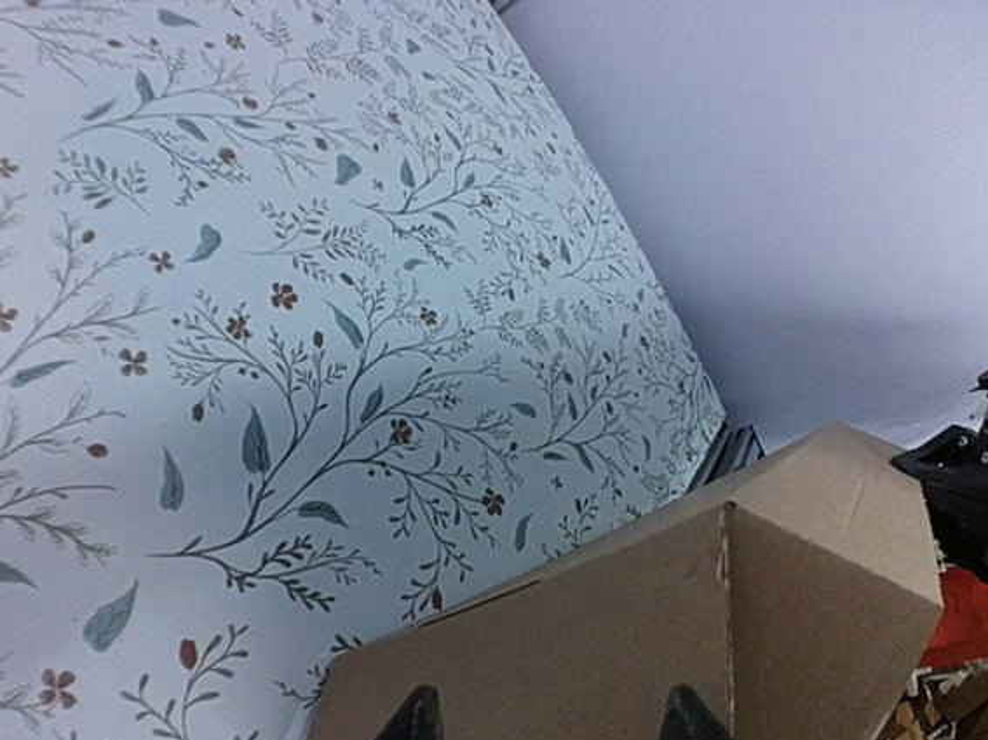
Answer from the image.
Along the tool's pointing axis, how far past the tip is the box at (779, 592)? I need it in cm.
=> 3.8
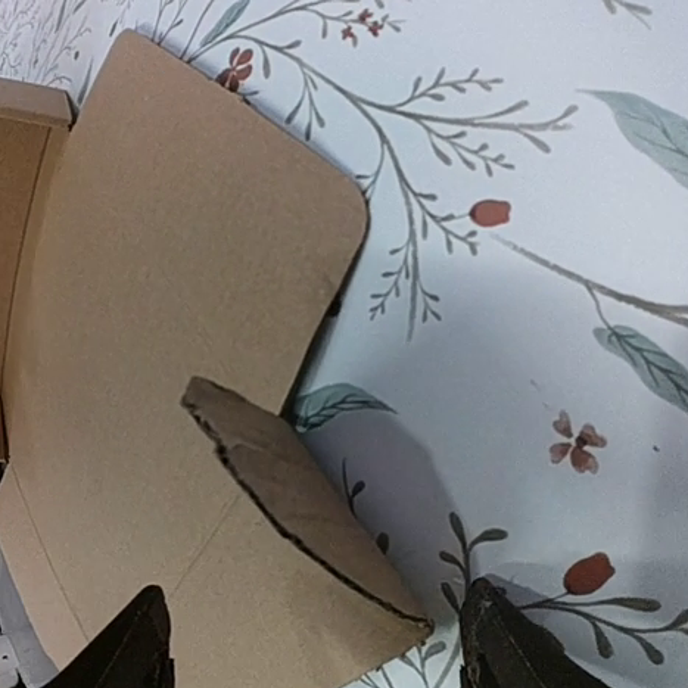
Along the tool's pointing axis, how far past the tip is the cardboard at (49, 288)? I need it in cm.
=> 16.7
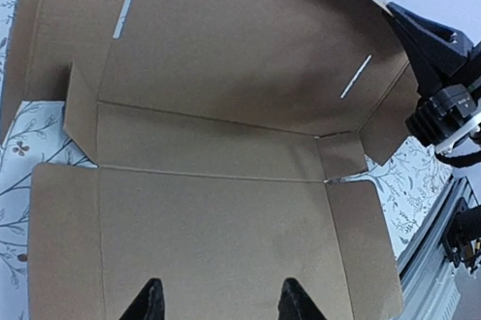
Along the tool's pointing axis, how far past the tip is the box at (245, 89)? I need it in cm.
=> 22.3
